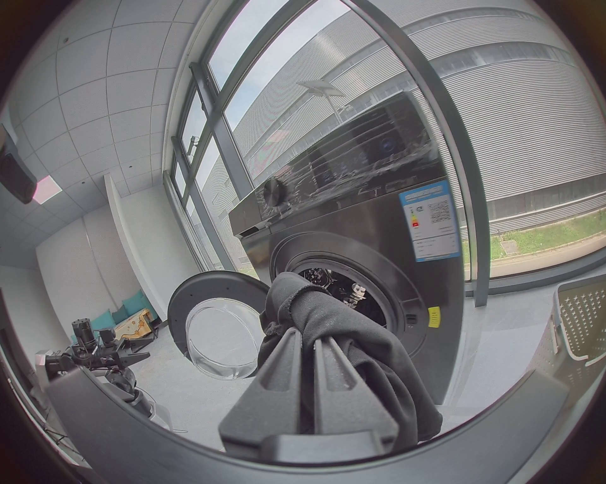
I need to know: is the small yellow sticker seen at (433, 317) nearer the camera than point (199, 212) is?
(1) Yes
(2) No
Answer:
1
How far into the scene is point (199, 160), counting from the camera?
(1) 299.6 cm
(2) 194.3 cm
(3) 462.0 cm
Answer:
2
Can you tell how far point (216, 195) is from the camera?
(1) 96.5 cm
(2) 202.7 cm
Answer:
2
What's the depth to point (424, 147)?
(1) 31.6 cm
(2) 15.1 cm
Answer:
2
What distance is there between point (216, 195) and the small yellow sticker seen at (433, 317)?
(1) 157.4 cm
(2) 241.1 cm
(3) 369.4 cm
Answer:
2
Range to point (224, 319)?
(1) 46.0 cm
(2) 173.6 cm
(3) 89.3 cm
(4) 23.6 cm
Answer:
1
